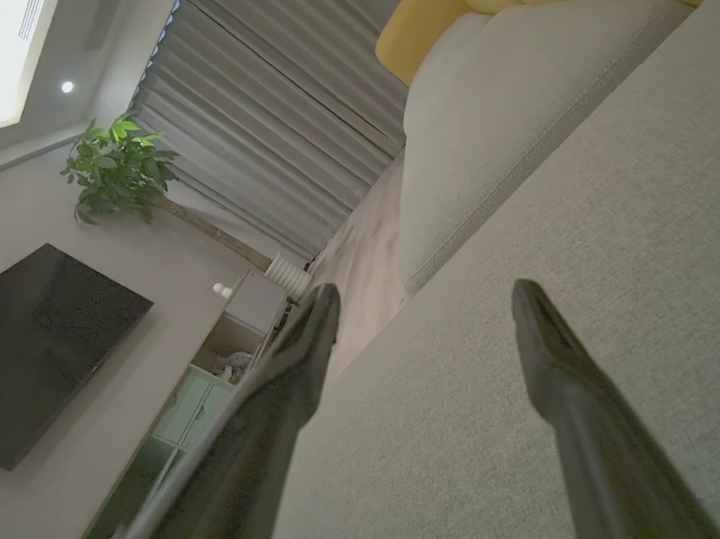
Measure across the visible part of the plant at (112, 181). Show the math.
Real size ≈ 80.0 cm
Opposite edges: (86, 222), (144, 131)
Size in pixels = √((144 - 86)² + (222 - 131)²) = 108 px
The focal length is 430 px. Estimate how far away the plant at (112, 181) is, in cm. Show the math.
Depth = focal length · real size / size in pixels = 430 · 80.0 / 108 = 318.5 cm
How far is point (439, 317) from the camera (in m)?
0.40
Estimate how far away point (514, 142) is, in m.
0.59
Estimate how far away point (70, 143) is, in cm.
341.1
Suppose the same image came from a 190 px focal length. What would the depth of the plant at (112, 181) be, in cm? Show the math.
Depth = focal length · real size / size in pixels = 190 · 80.0 / 108 = 140.7 cm
